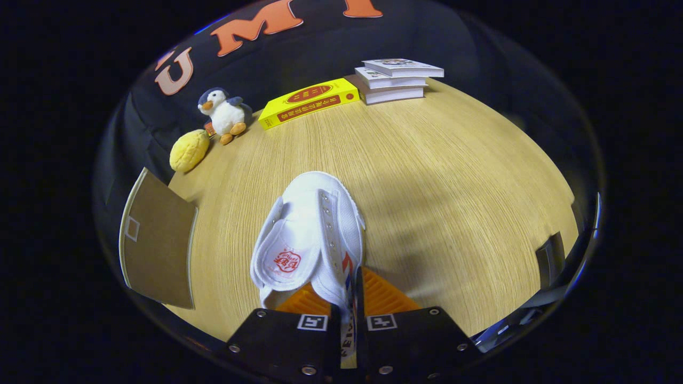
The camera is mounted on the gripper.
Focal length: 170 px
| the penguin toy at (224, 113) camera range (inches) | 15 |
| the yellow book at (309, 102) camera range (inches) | 15 |
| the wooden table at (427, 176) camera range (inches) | 8 |
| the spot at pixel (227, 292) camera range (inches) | 7 |
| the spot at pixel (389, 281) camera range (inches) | 6 |
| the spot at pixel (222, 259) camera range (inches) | 8 |
